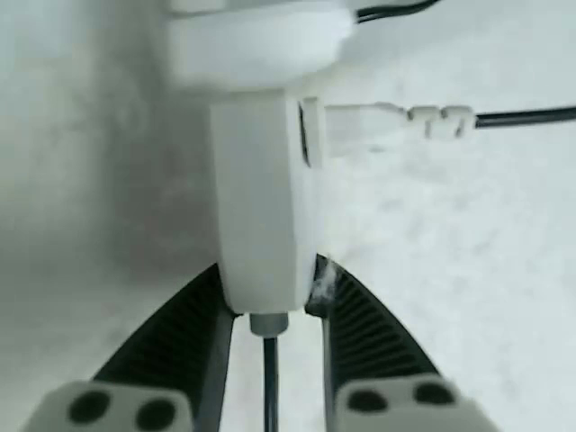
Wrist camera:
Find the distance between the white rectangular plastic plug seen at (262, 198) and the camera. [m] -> 0.103
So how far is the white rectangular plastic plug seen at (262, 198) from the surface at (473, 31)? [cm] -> 13.6
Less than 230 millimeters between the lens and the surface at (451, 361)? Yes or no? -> yes
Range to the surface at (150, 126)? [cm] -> 13.2
